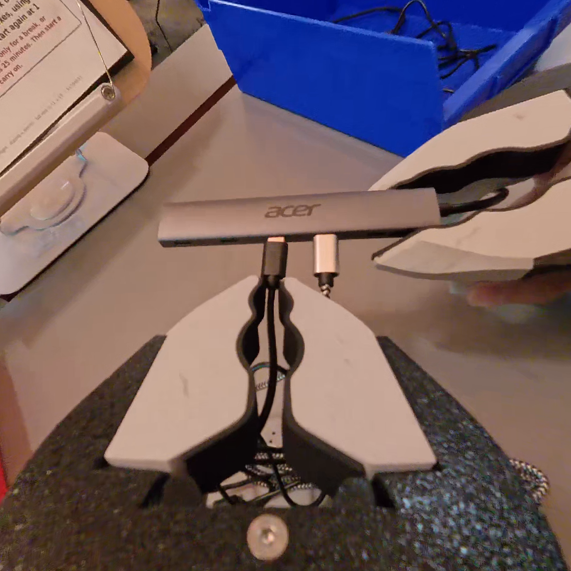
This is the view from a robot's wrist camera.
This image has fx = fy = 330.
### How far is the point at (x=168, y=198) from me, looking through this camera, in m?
Approximately 0.374 meters.

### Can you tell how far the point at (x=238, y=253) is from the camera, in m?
Approximately 0.310 meters.

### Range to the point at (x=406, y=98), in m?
Approximately 0.262 meters.

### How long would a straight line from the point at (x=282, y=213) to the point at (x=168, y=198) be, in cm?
Approximately 26.7 centimeters.

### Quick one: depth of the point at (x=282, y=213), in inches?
Approximately 5.9 inches.

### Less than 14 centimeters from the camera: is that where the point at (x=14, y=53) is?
No.

